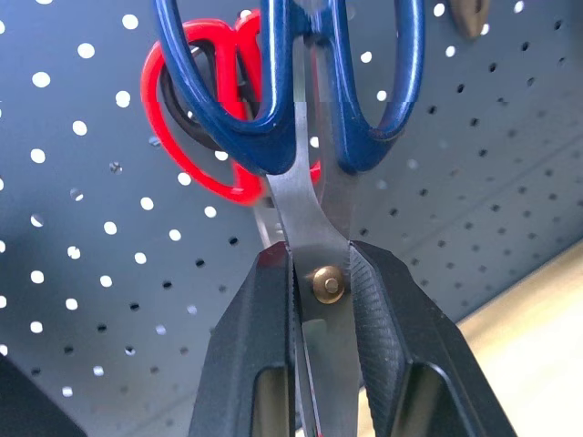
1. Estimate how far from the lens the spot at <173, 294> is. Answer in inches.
Close to 8.3 in.
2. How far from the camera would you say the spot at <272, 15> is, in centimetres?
Depth: 8.4 cm.
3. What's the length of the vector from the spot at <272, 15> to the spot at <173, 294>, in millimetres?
Close to 170 mm.
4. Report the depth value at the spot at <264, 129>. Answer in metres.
That's 0.083 m.
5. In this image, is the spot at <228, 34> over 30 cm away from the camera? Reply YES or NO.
NO
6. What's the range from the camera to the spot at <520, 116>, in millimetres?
The spot at <520, 116> sits about 220 mm away.
